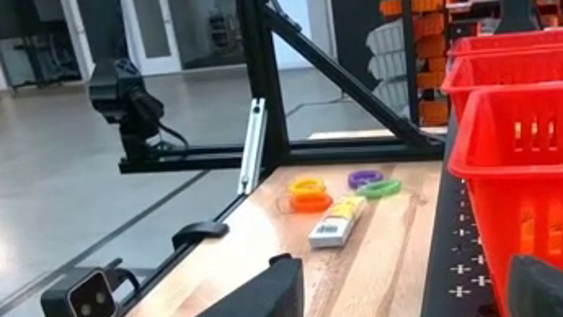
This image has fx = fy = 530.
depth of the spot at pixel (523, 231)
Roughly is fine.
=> Approximately 0.15 meters.
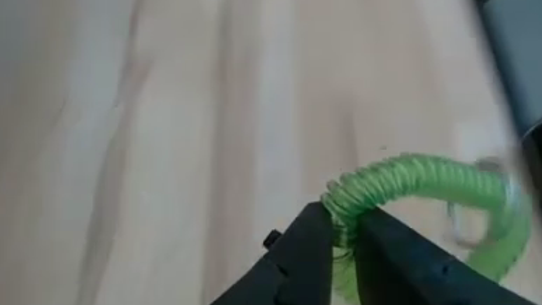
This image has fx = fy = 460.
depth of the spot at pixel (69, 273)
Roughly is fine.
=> Approximately 0.19 meters.
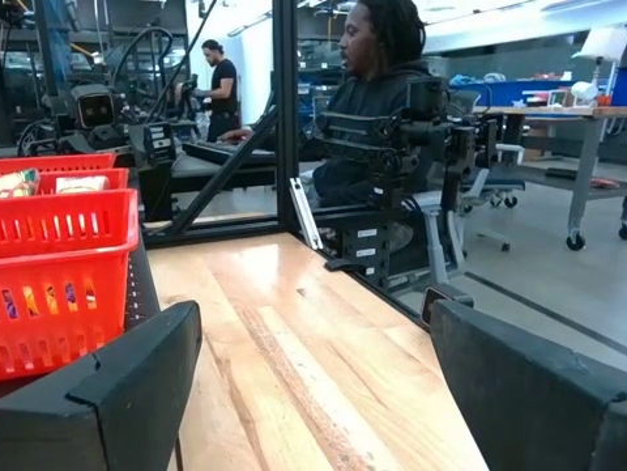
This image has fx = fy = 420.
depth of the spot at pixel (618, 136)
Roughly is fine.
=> Approximately 3.54 meters.
